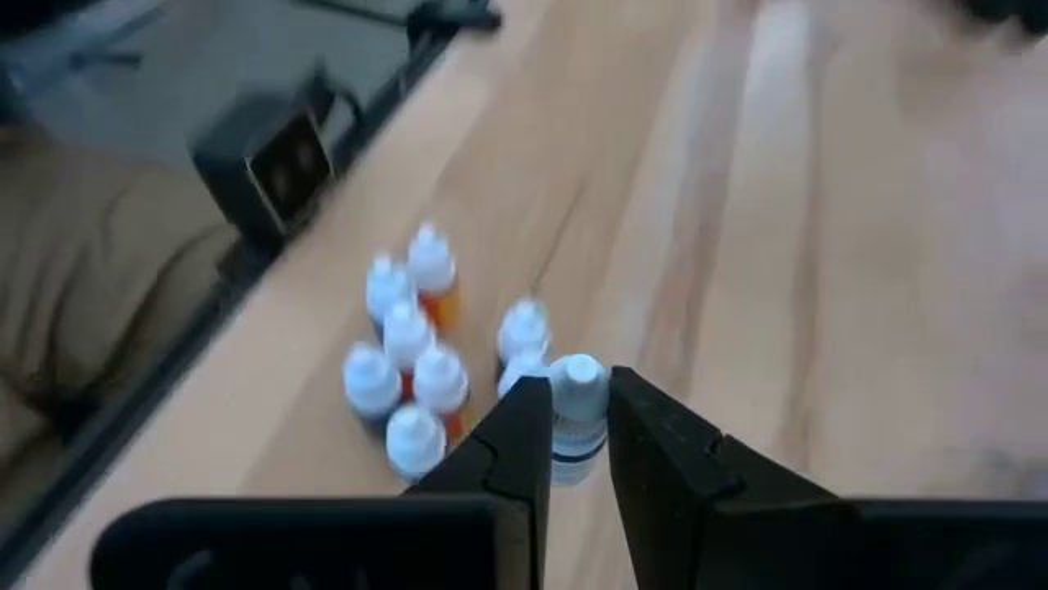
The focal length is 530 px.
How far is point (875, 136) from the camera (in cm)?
30.9
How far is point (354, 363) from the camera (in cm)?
16.2
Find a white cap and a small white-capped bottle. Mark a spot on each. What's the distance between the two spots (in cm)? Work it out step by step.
White cap: pixel (416, 435), depth ≈ 15.3 cm
Small white-capped bottle: pixel (369, 374), depth ≈ 16.2 cm
Difference in the image plane ≈ 2.3 cm
Depth difference = 16.2 − 15.3 = 0.9 cm
Distance = √(difference in the image plane² + depth difference²) = √(2.3² + 0.9²) = 2.5 cm
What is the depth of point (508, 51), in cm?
33.8
